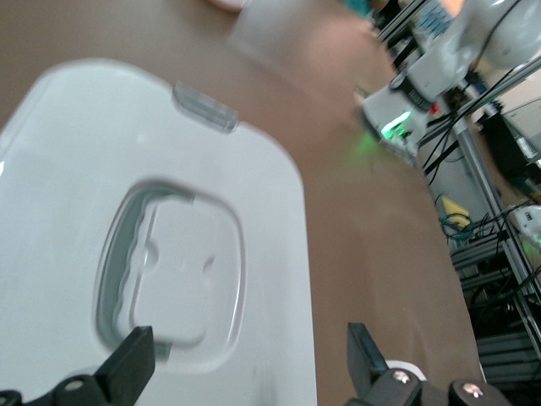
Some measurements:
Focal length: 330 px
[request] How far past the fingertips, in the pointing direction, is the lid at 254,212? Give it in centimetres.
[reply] 14.5
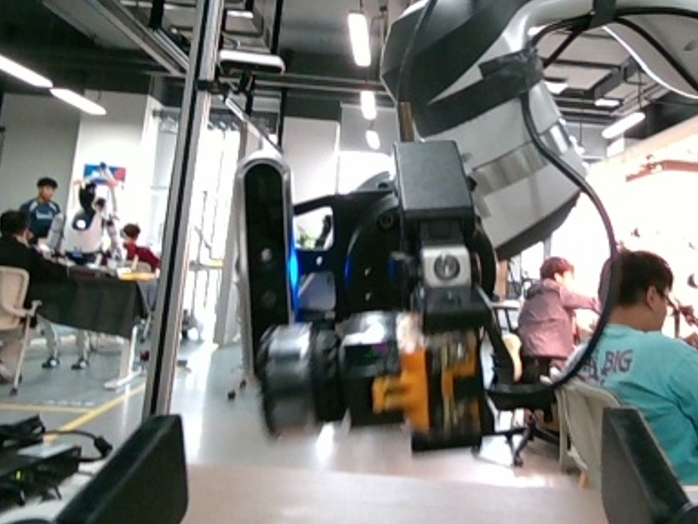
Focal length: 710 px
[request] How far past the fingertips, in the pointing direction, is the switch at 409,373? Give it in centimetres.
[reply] 10.5
